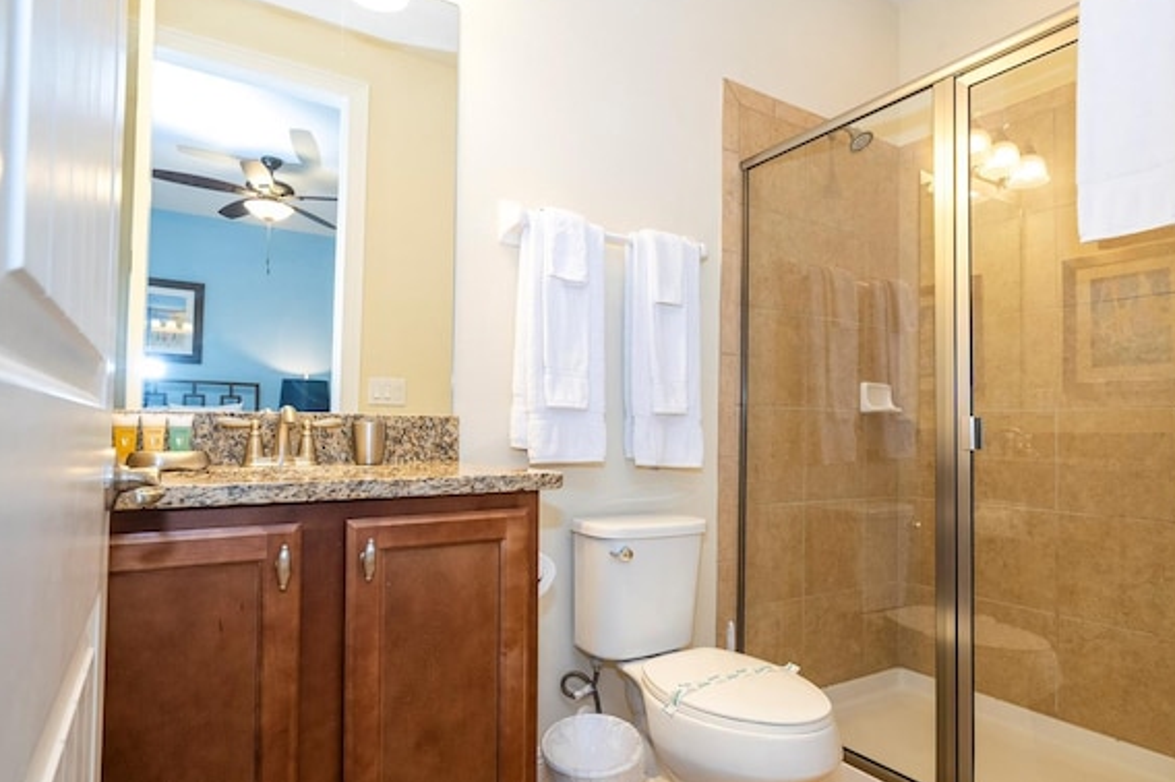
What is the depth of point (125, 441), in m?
1.341
